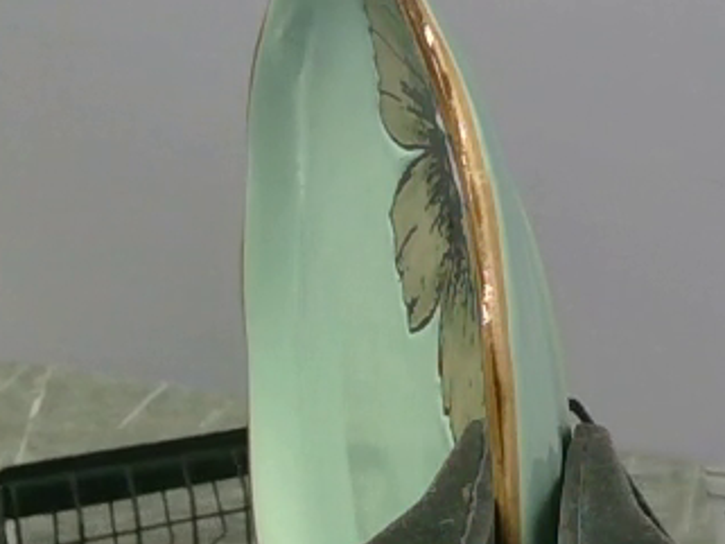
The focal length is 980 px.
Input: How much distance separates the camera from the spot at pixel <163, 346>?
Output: 0.856 m.
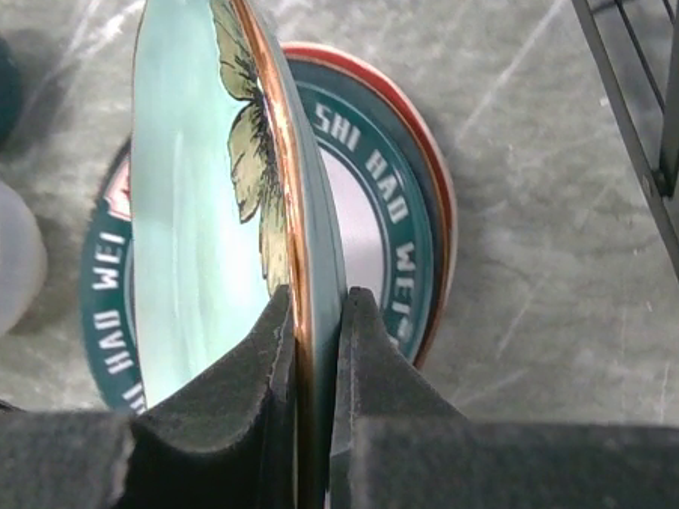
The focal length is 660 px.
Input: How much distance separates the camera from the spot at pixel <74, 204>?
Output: 0.435 m.
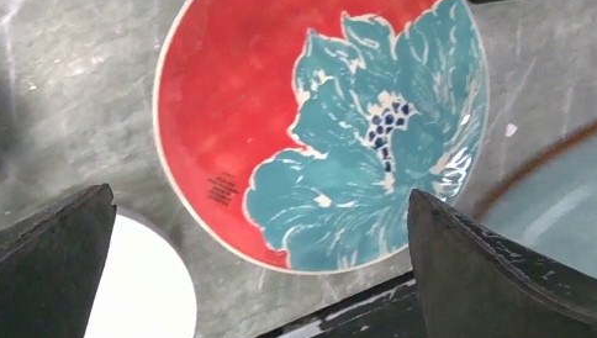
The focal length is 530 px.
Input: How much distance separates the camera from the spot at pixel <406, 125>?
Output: 0.358 m.
